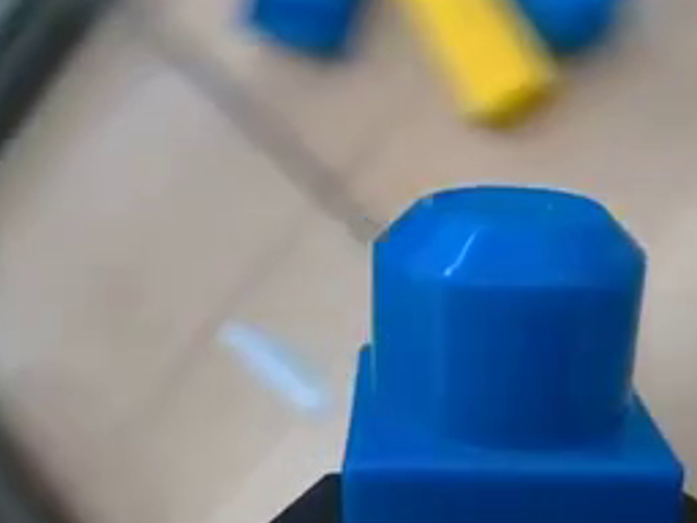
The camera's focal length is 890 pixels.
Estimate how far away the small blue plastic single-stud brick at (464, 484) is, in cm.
8.0
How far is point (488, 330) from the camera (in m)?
0.078
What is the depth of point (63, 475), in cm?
32.0
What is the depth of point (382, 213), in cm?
28.5
